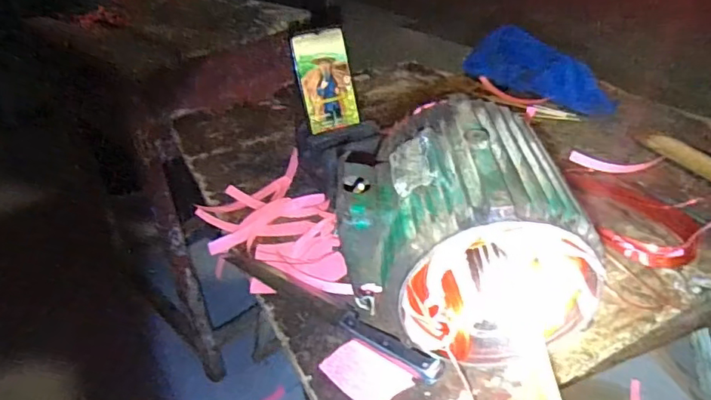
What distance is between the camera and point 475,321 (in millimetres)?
522

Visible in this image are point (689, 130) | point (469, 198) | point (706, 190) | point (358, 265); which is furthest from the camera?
point (689, 130)

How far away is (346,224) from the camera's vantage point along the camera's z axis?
475 mm

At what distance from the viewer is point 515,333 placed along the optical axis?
0.52 metres

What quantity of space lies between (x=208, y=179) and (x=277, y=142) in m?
0.14

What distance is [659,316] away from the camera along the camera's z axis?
549 millimetres

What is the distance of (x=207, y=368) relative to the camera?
126.6 cm

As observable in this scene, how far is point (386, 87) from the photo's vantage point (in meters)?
1.05

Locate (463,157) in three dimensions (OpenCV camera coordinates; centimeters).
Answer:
(9.3, -3.6, 47.3)

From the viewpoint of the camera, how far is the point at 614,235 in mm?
626

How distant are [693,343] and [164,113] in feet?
3.04

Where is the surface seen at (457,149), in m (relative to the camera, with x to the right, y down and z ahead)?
(0.090, -0.044, 0.489)

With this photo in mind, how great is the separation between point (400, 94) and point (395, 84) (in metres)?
0.04

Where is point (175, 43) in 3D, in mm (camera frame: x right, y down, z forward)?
(-305, -266, 939)

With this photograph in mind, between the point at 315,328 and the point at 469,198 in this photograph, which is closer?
the point at 469,198

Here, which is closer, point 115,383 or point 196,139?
point 196,139

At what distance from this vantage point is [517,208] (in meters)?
0.41

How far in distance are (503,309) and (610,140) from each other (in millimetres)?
435

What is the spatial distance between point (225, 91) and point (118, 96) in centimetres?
19.4

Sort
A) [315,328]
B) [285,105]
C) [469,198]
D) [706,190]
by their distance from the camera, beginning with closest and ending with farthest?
1. [469,198]
2. [315,328]
3. [706,190]
4. [285,105]

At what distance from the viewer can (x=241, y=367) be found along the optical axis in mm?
1279

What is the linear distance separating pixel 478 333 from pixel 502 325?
0.03 m

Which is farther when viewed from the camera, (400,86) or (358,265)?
(400,86)
